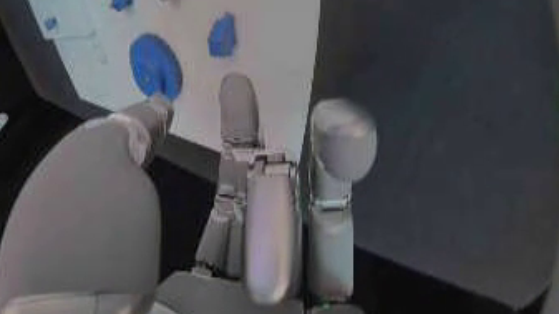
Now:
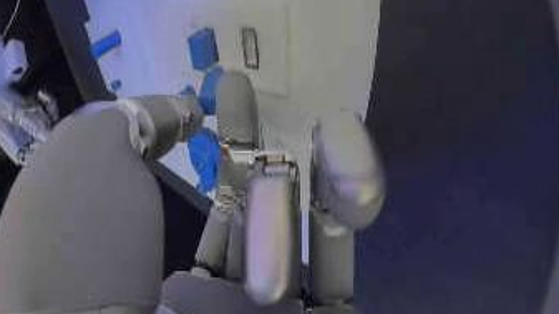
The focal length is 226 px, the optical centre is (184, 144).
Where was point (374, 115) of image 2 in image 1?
out of view
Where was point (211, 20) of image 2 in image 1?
out of view
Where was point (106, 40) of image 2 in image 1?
out of view
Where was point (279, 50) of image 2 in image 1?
out of view
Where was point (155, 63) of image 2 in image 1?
out of view
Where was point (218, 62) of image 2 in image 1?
out of view
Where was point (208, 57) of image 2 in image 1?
out of view
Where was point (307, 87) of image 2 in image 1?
out of view
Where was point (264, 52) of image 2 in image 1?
out of view
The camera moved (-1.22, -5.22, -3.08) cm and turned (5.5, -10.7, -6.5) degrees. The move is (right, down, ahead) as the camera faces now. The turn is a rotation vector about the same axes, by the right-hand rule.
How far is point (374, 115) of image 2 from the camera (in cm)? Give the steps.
Match in image 1: out of view, so can't triangulate
Estimated depth: about 10.4 cm
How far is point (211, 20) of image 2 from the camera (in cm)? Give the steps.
Match in image 1: out of view, so can't triangulate
Estimated depth: about 15.7 cm
